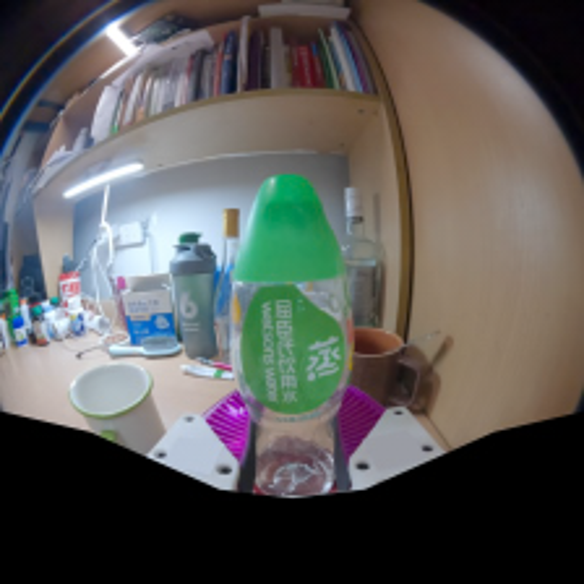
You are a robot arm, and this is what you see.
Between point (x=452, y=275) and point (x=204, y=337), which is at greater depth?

Point (x=204, y=337).

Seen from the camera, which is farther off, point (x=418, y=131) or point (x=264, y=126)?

Point (x=264, y=126).

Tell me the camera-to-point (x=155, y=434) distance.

150 mm.

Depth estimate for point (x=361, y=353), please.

323 mm.

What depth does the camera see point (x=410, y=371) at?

273 mm.

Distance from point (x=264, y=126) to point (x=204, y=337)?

424 mm.

